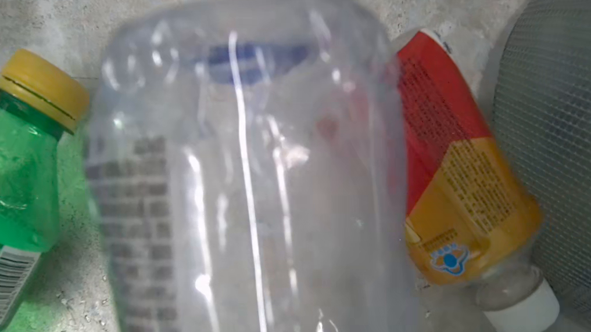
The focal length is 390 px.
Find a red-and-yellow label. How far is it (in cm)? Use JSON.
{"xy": [475, 217], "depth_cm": 16.2}
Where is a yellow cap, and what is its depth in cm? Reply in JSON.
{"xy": [33, 79], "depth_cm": 14.7}
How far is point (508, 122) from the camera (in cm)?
19.3
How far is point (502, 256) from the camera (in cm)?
16.1
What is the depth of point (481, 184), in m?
0.16
